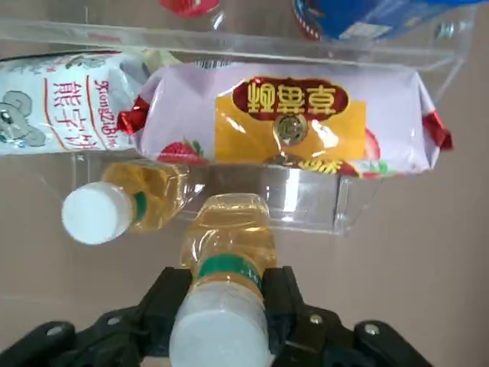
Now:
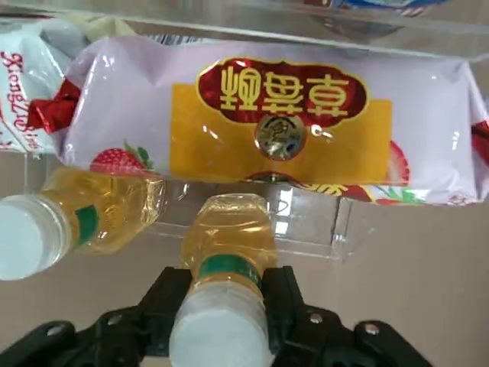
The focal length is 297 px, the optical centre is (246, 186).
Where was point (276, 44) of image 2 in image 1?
[284, 65]
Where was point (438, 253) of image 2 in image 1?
[426, 226]
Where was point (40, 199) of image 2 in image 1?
[111, 185]
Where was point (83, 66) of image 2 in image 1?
[151, 86]
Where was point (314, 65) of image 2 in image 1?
[311, 79]
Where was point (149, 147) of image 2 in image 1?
[200, 141]
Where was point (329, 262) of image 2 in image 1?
[333, 238]
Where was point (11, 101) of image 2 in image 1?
[101, 113]
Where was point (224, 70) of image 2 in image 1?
[249, 85]
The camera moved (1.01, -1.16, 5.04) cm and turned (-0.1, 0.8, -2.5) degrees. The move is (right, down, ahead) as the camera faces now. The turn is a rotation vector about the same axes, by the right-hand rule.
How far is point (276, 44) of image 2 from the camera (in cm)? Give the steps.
Match in image 1: (284, 65)
Lens distortion: small
With the camera's turn undone = (284, 65) rotated by (0.1, -0.8, 2.5) degrees = (285, 66)
Parallax in y = 66 - 44 = 22 px
Pixels from centre = 66 - 186 = -120 px
Depth = (focal length * move down - pixels from centre * move ahead) / parallax = (297 * (-1.16) - (-120) * 5.04) / 22 = (-344.52 - (-604.8)) / 22 = 260.28 / 22 = 11.8 cm
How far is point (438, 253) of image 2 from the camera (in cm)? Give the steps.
Match in image 1: (426, 226)
Lens distortion: small
With the camera's turn undone = (426, 226) rotated by (0.1, -0.8, 2.5) degrees = (418, 233)
Parallax in x = 418 - 438 = -20 px
Pixels from centre = 418 - 246 = 172 px
Depth = (focal length * move right - pixels from centre * move ahead) / parallax = (297 * 1.01 - 172 * 5.04) / (-20) = (299.97 - 866.88) / (-20) = -566.91 / (-20) = 28.3 cm
